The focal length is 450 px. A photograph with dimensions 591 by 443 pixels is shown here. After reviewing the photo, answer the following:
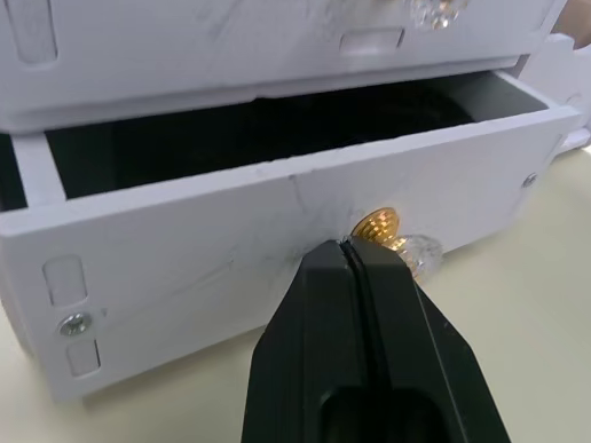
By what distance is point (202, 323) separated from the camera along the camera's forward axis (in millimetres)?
99

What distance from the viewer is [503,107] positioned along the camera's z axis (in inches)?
5.39

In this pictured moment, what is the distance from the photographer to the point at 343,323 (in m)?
0.067

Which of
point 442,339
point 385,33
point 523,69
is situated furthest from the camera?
point 523,69

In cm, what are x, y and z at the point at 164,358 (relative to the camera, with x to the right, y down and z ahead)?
(-2.9, 3.1, 10.2)

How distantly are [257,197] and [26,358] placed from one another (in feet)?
0.273

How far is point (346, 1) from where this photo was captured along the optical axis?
0.293ft

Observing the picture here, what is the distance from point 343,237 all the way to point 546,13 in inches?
3.85

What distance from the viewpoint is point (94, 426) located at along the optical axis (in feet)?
0.361

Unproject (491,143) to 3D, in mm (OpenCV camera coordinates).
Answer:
(48, -19, 109)

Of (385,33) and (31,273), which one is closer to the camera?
(31,273)

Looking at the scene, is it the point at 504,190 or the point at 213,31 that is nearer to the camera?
the point at 213,31

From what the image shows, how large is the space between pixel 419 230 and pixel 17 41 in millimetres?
96

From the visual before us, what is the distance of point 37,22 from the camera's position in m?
0.065

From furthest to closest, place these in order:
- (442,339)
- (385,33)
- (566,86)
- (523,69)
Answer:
(566,86) > (523,69) > (385,33) > (442,339)

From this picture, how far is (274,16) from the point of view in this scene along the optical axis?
0.275 ft

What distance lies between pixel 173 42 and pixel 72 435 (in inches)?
3.64

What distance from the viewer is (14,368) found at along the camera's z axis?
115 mm

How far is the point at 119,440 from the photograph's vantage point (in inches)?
4.31

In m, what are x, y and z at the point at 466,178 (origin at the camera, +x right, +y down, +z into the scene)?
(0.043, -0.011, 0.113)

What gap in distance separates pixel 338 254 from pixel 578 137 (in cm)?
22.2

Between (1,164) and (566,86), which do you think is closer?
(1,164)

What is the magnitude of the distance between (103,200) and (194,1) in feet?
0.120
